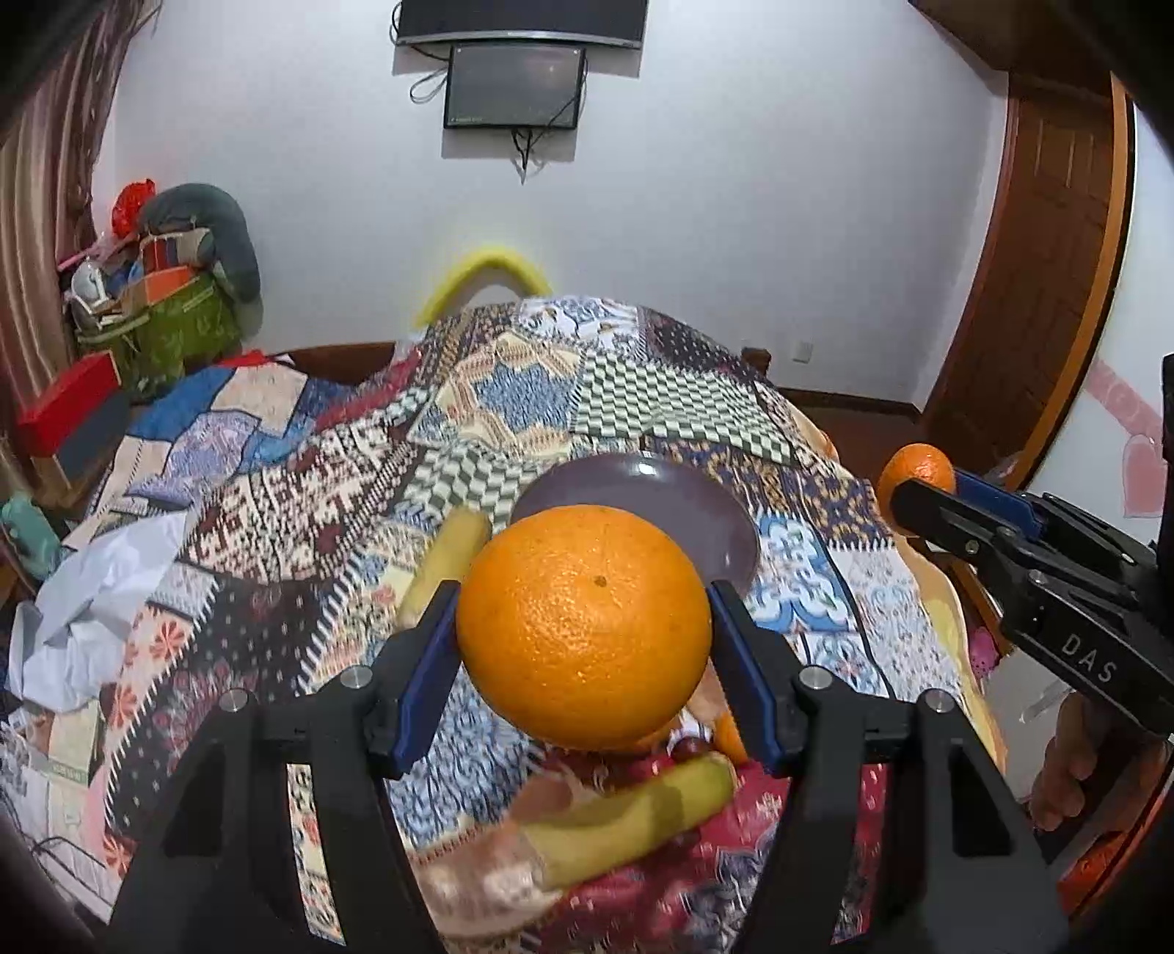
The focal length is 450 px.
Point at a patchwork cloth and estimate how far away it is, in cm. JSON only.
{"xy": [309, 514], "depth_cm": 31.4}
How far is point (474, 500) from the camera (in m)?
0.381
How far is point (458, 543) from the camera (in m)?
0.296
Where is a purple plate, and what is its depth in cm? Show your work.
Position in the image: (697, 505)
Edges: (544, 474), (757, 544)
Size in the image = sqrt((757 - 544)^2 + (544 - 474)^2) = 224 px
Physical size ≈ 18.6 cm
Distance = focal length * physical size / size in the image = 450 * 18.6 / 224 = 37.4 cm
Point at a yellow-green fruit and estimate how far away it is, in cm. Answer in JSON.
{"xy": [632, 814], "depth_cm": 15.1}
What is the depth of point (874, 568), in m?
0.358
